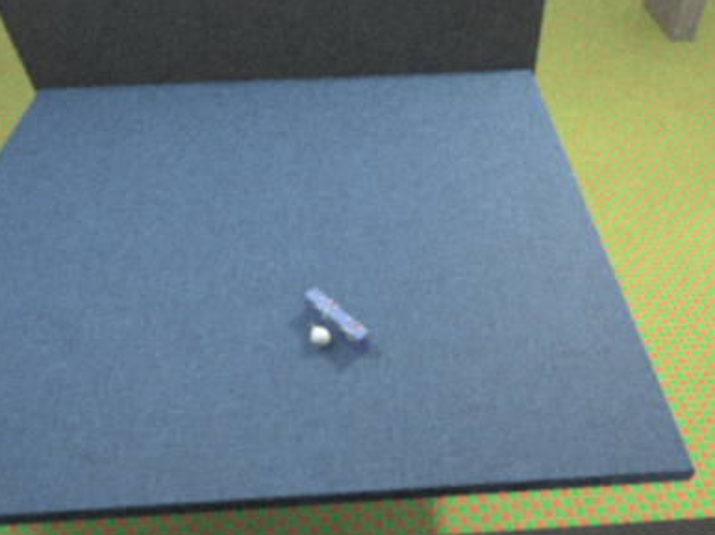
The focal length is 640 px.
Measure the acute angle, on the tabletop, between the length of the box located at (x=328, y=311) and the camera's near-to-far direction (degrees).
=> 37
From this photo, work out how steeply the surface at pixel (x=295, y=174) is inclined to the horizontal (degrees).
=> 0
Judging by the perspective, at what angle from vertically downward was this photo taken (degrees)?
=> 47
